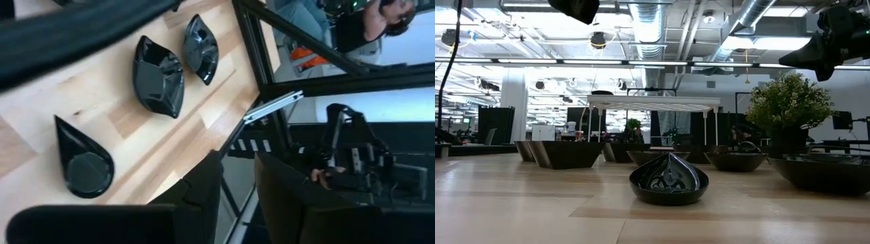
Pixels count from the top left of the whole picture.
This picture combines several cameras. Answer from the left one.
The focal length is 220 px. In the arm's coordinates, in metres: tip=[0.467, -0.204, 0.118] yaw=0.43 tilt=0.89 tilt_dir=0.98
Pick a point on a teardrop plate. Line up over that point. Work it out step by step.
Teardrop plate: pixel (81, 159)
Where the gripper would land: (104, 150)
Gap right in the image ≈ -0.023 m
Gap up in the image ≈ -0.007 m
Image right, in the arm's axes = (cos(yaw), sin(yaw)) = (cos(0.43), sin(0.43)) = (0.909, 0.417)
Image up, in the arm's axes = (-sin(yaw), cos(yaw)) = (-0.417, 0.909)
Move = gap right · image right + gap up · image up = -0.023 · (0.909, 0.417) + (-0.007) · (-0.417, 0.909) = (-0.018, -0.016) m
Goal = tip + move = (0.467, -0.204) + (-0.018, -0.016) = (0.449, -0.220) m
Length of the move = √((-0.018)² + (-0.016)²) = 0.024 m
Lined up before the move (within 0.02 m)? 0.024 ≥ 0.02, so no
